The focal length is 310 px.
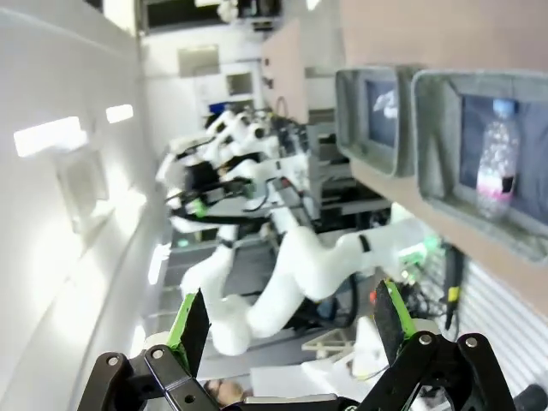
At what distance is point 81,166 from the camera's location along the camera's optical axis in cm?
260.4

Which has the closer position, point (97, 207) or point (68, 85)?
point (68, 85)

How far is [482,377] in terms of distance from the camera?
0.072 metres

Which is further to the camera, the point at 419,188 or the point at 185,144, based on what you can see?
the point at 185,144

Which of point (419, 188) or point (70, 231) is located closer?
point (419, 188)

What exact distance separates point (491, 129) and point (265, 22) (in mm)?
5470

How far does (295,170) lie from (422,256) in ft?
3.843

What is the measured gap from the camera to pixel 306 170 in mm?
1824

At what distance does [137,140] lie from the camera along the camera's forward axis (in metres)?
4.655

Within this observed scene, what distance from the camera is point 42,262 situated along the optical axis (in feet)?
5.629

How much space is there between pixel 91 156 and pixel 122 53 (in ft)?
7.859

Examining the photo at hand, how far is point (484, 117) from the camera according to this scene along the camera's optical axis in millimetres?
386

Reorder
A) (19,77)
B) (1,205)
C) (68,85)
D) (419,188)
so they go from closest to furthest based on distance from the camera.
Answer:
1. (419,188)
2. (1,205)
3. (19,77)
4. (68,85)

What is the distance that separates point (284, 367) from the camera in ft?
4.139

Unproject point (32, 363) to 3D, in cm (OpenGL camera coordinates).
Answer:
(-141.8, -88.3, -129.6)

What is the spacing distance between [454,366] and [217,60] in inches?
245.41

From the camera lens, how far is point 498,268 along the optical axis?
412 millimetres

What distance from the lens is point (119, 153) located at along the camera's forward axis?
3.719 metres

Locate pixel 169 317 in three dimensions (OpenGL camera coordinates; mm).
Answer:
(-1380, -1393, -3934)

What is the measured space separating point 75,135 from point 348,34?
9.004 ft

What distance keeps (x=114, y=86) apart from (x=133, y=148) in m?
1.018

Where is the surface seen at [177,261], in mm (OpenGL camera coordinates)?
(-1575, -792, -5035)

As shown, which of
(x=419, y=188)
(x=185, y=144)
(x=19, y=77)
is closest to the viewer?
(x=419, y=188)
